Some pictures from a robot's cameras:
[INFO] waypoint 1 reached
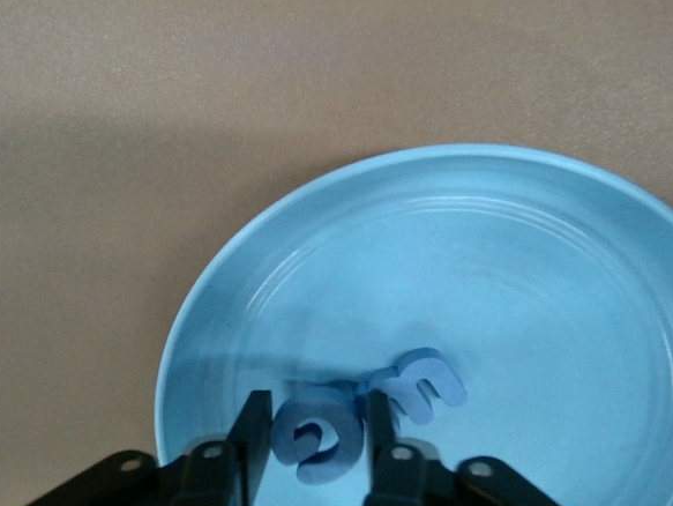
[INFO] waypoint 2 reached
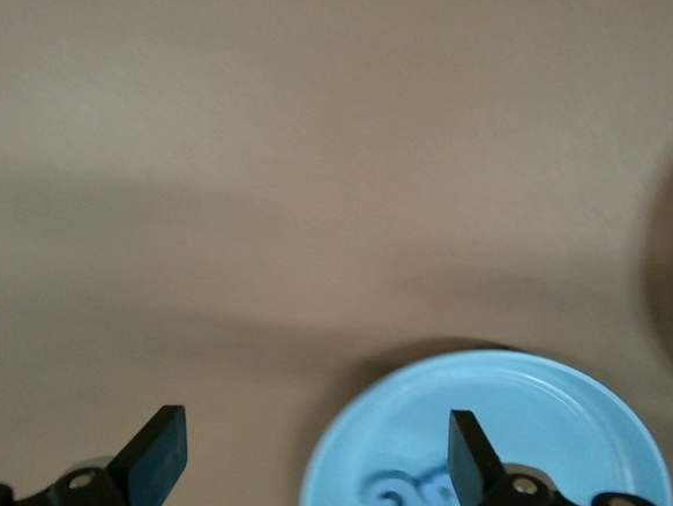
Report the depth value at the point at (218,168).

24.6 centimeters from the camera.

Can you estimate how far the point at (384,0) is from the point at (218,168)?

It comes to 12.3 centimeters.

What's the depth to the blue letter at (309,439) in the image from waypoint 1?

Somewhere near 14.4 centimeters.

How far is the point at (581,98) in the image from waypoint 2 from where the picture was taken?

That's 22.8 centimeters.

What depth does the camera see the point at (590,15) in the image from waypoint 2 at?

The camera is 22.3 centimeters from the point at (590,15) in the image from waypoint 2.

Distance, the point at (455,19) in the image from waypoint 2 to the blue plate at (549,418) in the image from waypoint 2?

Around 22.1 centimeters.

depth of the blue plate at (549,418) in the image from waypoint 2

Approximately 24.5 centimeters.

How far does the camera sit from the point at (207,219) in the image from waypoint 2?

The camera is 25.1 centimeters from the point at (207,219) in the image from waypoint 2.

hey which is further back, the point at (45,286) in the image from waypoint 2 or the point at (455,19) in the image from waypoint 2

The more distant is the point at (45,286) in the image from waypoint 2.

